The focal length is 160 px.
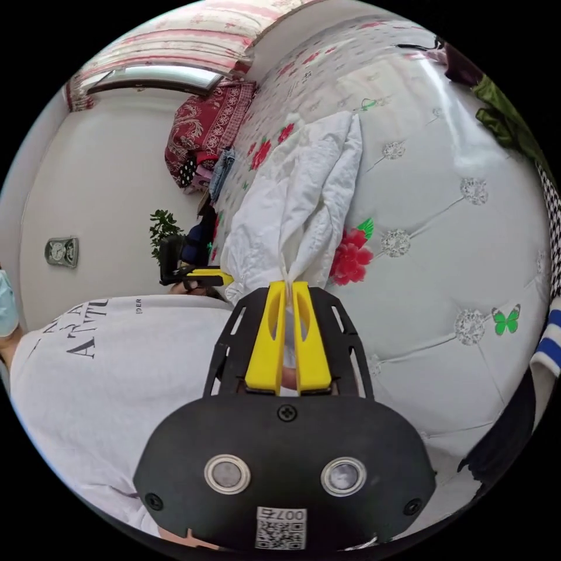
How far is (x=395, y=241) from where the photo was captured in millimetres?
182

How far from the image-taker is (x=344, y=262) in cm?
24.7

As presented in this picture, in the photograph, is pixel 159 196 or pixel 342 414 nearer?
pixel 342 414

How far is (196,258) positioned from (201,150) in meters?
1.085

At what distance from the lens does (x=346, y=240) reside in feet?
0.804

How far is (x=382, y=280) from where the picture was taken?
196 millimetres

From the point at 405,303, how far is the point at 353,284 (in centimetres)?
8.1

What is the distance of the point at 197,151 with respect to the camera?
3.619ft

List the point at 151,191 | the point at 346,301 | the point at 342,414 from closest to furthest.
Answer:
the point at 342,414 → the point at 346,301 → the point at 151,191

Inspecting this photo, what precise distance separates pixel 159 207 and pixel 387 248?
2237mm

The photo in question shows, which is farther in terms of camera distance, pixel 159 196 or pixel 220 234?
pixel 159 196

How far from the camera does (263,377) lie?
0.061 m

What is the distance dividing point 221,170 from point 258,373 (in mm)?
1381

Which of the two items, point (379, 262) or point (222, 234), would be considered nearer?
point (379, 262)

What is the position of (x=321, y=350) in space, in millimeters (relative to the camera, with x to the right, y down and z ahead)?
(18, 29, 71)

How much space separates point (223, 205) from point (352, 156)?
0.936m

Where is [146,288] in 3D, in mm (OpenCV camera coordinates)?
(-1640, 18, 1609)

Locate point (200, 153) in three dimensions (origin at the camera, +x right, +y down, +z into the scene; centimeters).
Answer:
(-74.9, -123.4, 111.4)

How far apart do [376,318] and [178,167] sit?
2.209 m

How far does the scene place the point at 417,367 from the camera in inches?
5.55

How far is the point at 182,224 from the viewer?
170.5 cm

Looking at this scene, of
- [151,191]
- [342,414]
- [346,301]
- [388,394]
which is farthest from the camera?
[151,191]

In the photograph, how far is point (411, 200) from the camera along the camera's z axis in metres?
0.161
